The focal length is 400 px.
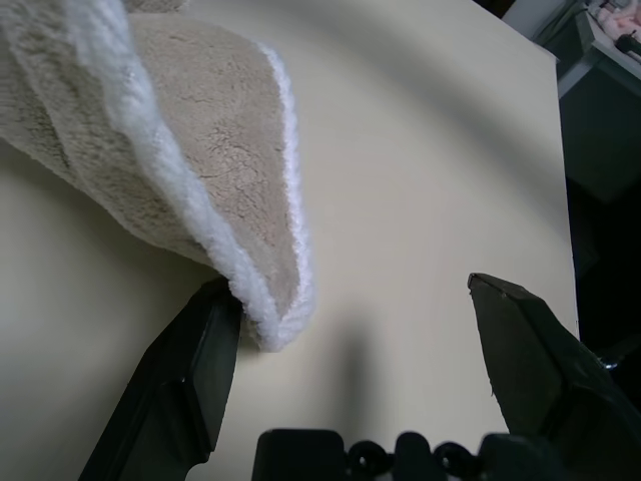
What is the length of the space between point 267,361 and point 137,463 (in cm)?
8.6

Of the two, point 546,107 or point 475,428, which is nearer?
point 475,428

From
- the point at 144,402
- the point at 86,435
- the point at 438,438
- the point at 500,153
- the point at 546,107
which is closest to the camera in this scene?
the point at 144,402

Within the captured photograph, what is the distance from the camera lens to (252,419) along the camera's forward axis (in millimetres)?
137

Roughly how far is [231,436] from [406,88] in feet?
0.964

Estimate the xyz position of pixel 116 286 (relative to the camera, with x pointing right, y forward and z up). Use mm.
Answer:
(-72, 140, -15)

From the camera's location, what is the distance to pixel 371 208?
225 mm

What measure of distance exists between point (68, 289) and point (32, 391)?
32mm

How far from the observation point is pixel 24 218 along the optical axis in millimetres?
137

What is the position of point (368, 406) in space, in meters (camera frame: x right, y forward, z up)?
(0.019, 0.158, -0.065)

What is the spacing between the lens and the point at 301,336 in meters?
0.162

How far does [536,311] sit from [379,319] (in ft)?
0.321

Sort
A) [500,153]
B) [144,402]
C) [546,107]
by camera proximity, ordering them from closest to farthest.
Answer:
1. [144,402]
2. [500,153]
3. [546,107]

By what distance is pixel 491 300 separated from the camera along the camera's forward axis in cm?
10.6

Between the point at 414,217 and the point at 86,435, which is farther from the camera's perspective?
the point at 414,217

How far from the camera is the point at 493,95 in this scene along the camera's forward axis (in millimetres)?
405

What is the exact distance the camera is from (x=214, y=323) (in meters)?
0.093

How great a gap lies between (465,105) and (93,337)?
0.347 m

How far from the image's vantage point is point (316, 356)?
16.1cm

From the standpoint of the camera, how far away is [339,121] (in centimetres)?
26.0

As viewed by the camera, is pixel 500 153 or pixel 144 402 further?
pixel 500 153

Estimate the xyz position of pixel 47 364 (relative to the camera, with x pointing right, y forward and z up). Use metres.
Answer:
(-0.082, 0.118, -0.036)

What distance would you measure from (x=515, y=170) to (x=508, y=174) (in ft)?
0.047
